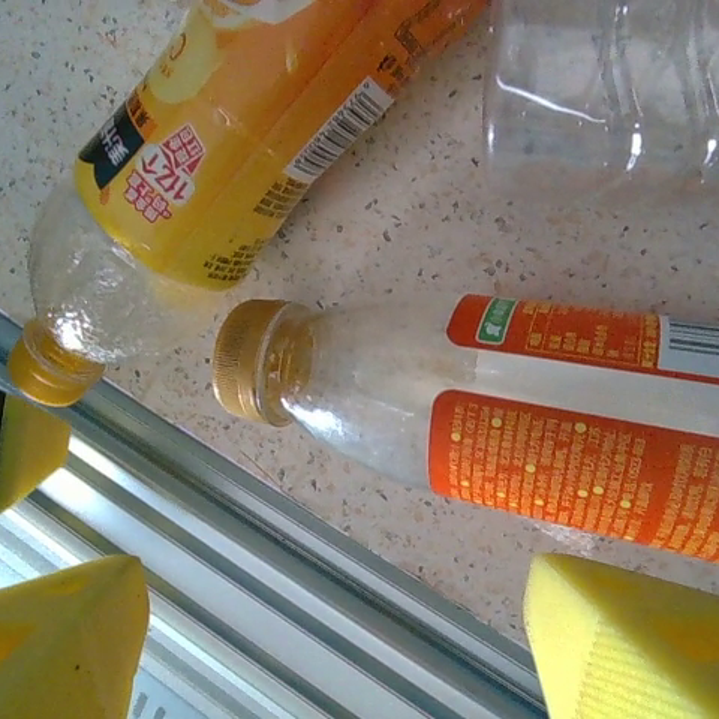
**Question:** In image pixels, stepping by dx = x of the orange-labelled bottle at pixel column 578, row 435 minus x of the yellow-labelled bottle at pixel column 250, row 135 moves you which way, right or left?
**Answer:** right

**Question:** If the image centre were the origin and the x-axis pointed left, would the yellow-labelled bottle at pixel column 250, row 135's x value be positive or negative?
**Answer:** positive

